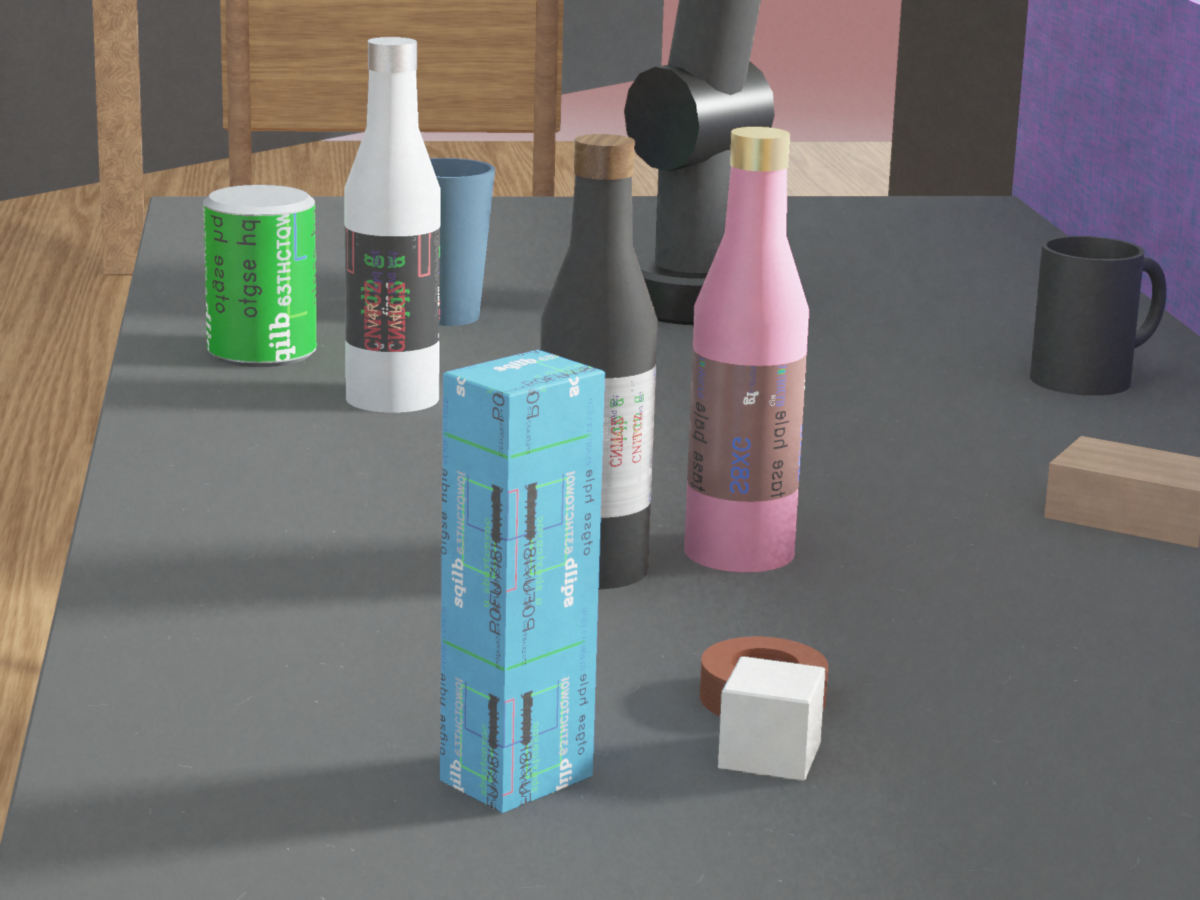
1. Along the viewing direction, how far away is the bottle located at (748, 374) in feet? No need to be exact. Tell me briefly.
Somewhere near 4 ft.
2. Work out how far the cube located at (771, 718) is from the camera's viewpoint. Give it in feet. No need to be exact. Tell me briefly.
Roughly 3 ft from the viewpoint.
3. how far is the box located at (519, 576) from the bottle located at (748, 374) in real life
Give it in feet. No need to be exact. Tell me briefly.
~1 ft
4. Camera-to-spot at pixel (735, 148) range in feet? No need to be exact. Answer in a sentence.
It's roughly 4 ft from the lens.
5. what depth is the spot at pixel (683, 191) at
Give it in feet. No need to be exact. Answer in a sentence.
The camera is 6 ft from the spot at pixel (683, 191).
